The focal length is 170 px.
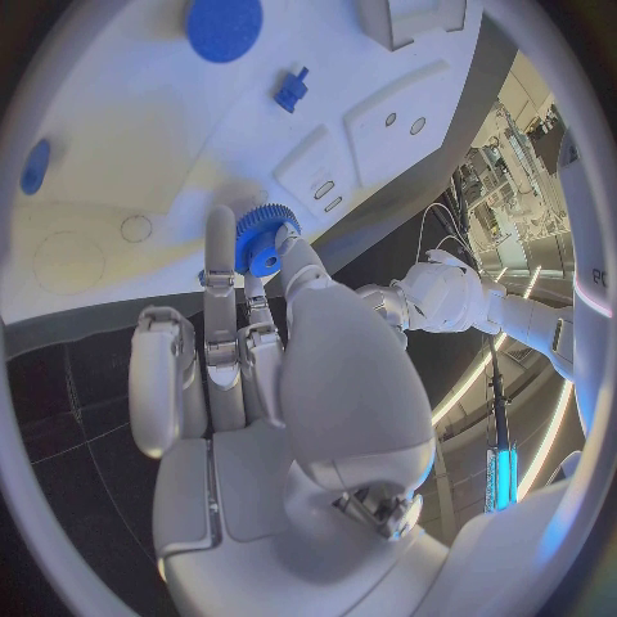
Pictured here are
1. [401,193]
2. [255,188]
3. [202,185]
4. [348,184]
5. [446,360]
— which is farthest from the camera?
[446,360]

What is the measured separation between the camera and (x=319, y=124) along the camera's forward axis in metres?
0.101

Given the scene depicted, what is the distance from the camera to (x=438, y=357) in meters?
0.929

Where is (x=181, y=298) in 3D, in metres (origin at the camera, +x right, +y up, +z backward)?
(-0.160, 0.010, -0.198)

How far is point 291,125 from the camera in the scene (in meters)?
0.094

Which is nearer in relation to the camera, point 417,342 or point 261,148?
point 261,148

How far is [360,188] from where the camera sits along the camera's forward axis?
0.205 metres

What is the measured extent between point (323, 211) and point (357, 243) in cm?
30.5

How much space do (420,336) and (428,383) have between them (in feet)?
1.057

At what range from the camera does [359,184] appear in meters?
0.194

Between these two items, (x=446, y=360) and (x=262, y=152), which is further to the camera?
(x=446, y=360)

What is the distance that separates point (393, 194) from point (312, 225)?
183mm

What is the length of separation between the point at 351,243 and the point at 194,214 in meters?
0.400

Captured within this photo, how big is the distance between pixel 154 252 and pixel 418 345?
47.86 inches

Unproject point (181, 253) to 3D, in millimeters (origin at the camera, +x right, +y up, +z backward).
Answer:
(-116, 42, -140)

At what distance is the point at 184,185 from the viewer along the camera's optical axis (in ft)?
0.289

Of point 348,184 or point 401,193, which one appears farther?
point 401,193

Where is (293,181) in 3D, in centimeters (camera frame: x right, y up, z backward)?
(-0.8, 9.0, -13.9)

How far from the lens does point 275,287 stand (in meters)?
0.403

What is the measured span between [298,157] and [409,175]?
239 mm

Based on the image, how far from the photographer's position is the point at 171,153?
6.5 centimetres

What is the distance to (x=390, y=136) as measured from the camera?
0.130 m

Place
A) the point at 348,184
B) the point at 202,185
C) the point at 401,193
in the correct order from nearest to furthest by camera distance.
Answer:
the point at 202,185
the point at 348,184
the point at 401,193
